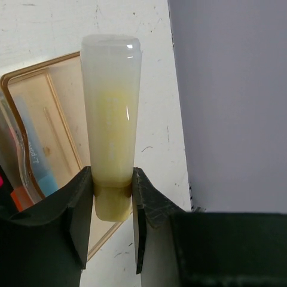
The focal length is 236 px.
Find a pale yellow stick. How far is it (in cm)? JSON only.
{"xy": [111, 101], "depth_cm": 10.5}
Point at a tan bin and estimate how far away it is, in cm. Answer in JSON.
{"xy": [63, 113], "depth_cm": 23.9}
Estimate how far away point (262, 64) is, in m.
0.372
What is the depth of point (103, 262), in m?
0.315
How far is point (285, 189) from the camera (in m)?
0.446
